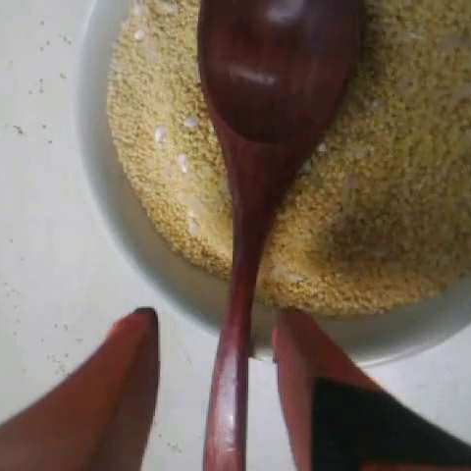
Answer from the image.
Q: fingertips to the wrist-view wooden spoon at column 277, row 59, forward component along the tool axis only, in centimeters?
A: 1.5 cm
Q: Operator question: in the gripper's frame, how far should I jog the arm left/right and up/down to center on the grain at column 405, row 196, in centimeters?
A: right by 4.4 cm / up by 3.5 cm
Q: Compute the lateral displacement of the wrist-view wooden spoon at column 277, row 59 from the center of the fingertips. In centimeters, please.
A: right by 1.2 cm
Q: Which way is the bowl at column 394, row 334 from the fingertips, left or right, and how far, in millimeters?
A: right by 43 mm
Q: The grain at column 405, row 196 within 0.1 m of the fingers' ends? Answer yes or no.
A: yes
